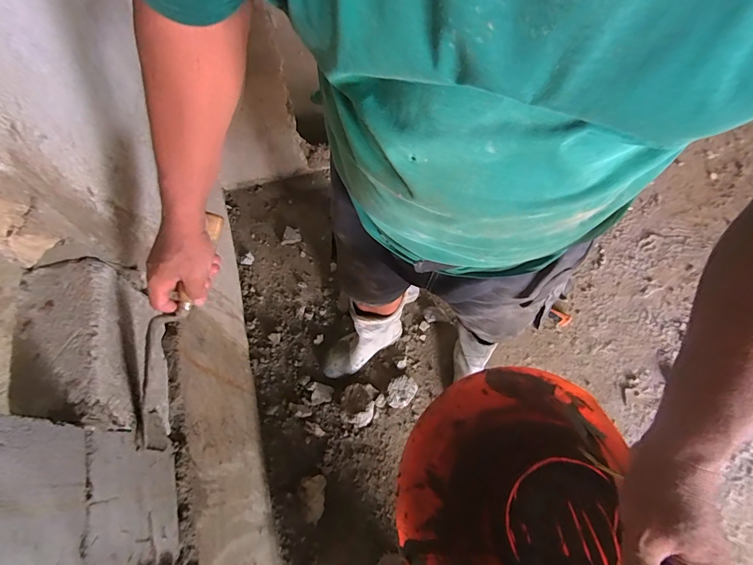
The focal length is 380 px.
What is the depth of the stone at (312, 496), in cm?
99.8
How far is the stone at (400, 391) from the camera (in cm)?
114.4
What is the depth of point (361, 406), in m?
1.080
